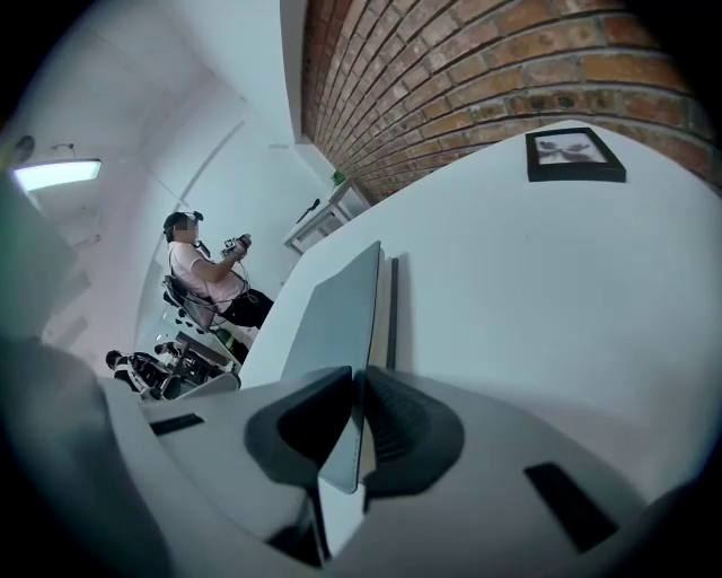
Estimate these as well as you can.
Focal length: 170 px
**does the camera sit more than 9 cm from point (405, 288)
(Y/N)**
Y

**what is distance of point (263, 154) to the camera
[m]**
1.493 m or so.

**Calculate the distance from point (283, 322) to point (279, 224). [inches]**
roughly 78.7 in

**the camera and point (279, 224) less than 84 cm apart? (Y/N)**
N

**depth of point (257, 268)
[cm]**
It's 210.9 cm away.

